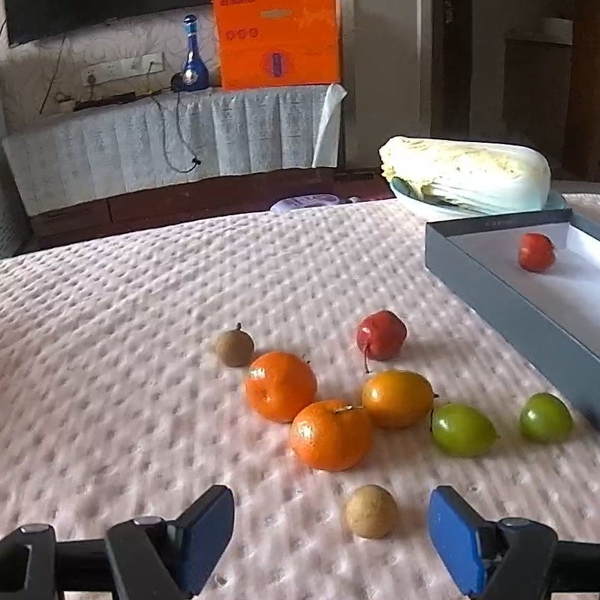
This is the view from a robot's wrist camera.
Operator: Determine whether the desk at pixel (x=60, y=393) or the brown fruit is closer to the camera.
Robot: The brown fruit.
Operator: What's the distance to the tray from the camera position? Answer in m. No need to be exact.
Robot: 0.29 meters.
